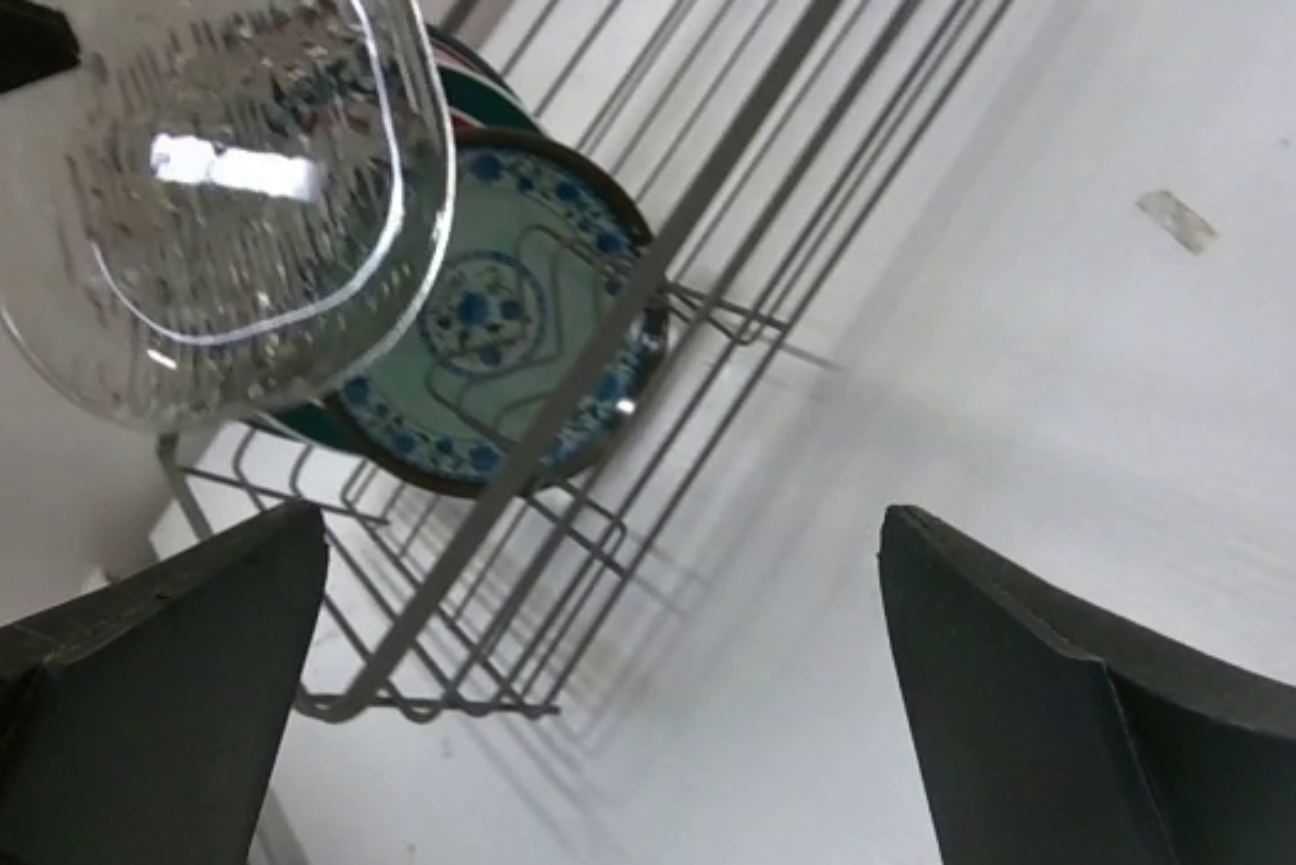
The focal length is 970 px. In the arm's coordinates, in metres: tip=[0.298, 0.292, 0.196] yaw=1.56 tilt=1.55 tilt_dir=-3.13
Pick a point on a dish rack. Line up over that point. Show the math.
Dish rack: pixel (737, 33)
Where the gripper would land: (1023, 800)
Gap right in the image ≈ -0.049 m
Gap up in the image ≈ 0.398 m
Image right, in the arm's axes = (cos(yaw), sin(yaw)) = (cos(1.56), sin(1.56)) = (0.011, 1.000)
Image up, in the arm's axes = (-sin(yaw), cos(yaw)) = (-1.000, 0.011)
Move = gap right × image right + gap up × image up = -0.049 × (0.011, 1.000) + 0.398 × (-1.000, 0.011) = (-0.399, -0.045) m
New position = tip + move = (0.298, 0.292) + (-0.399, -0.045) = (-0.101, 0.247) m
Length of the move = √((-0.399)² + (-0.045)²) = 0.402 m
Lined up before the move (within 0.02 m)? 0.402 ≥ 0.02, so no
